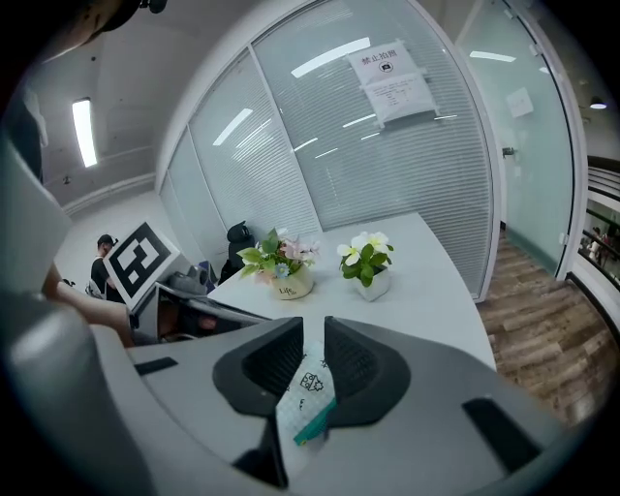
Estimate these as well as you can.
Question: What's the distance from my viewpoint to point 357,348?
A. 7 cm
B. 13 cm
Answer: A

Question: What's the distance from my viewpoint to point 254,319?
A. 13 cm
B. 28 cm
C. 132 cm
D. 60 cm
Answer: A

Question: What's the distance from my viewpoint to point 393,184?
A. 215 cm
B. 71 cm
C. 123 cm
D. 375 cm
Answer: B

Question: What's the distance from my viewpoint to point 432,182?
A. 61 cm
B. 34 cm
Answer: A

Question: What's the distance from my viewpoint to point 396,202?
A. 120 cm
B. 74 cm
Answer: B

Question: What's the distance from my viewpoint to point 225,164?
A. 287 cm
B. 465 cm
C. 110 cm
D. 177 cm
Answer: C

Question: If you stretched a string from point 396,202 straight to point 225,275, how long would it be?
A. 274 cm
B. 139 cm
Answer: B

